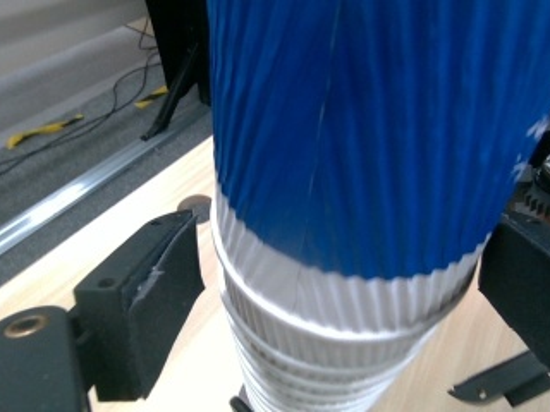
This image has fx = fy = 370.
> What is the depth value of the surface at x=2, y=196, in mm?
About 1341 mm.
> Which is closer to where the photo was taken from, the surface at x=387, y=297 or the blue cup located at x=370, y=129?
Looks like the blue cup located at x=370, y=129.
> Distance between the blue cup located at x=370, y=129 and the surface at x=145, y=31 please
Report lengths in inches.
Straight line: 92.8 in.
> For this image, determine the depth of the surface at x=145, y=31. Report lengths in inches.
Approximately 82.2 in.
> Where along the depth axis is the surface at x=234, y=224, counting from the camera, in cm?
About 7.6 cm from the camera.
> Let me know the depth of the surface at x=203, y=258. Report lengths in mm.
Around 443 mm.
